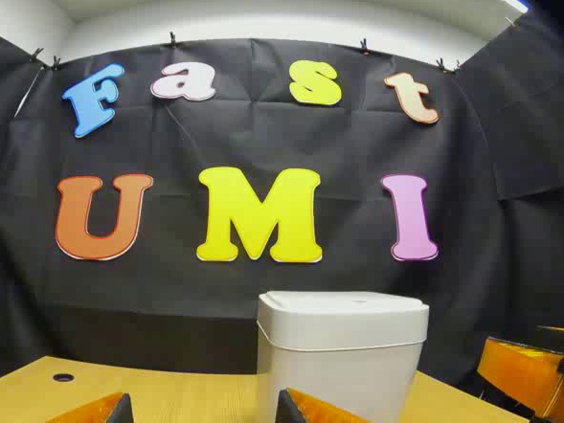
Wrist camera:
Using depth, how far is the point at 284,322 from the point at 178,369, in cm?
about 53.6cm
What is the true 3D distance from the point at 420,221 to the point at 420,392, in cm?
about 54.5cm
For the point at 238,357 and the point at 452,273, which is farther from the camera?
the point at 452,273
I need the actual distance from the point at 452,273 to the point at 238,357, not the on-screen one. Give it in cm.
about 67.9cm
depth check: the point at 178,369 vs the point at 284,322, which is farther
the point at 178,369
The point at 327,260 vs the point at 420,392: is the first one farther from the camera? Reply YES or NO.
YES
